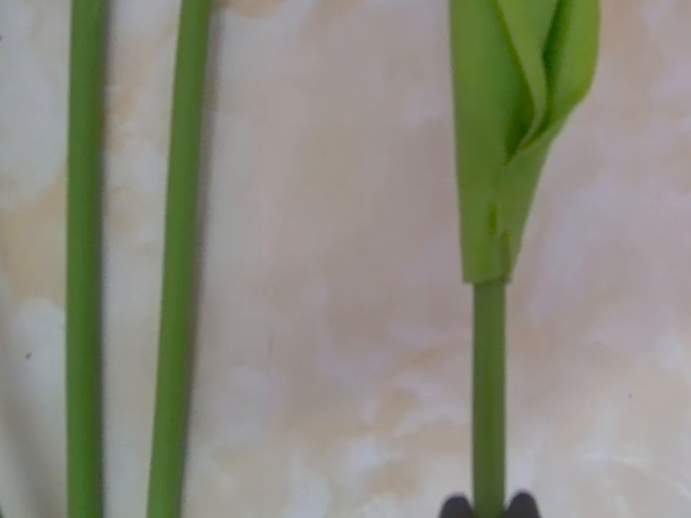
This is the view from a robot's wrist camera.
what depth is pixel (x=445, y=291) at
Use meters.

~0.127 meters

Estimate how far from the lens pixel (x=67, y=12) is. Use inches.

~5.1 inches

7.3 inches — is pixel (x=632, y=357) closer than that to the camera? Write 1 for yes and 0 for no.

1

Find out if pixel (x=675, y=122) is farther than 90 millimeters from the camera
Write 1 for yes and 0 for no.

1

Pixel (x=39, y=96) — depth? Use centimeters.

~13.2 centimeters

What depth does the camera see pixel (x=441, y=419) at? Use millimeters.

~130 millimeters

